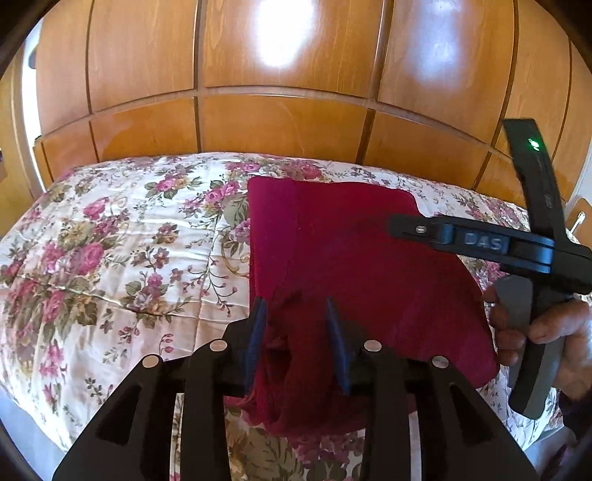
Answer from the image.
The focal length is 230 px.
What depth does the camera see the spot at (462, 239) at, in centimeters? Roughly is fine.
12
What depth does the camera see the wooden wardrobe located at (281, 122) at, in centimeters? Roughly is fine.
45
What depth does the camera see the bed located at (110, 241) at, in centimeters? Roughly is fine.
23
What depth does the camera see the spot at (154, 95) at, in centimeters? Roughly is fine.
38
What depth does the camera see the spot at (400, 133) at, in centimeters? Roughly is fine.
44
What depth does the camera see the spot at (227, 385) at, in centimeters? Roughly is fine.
6
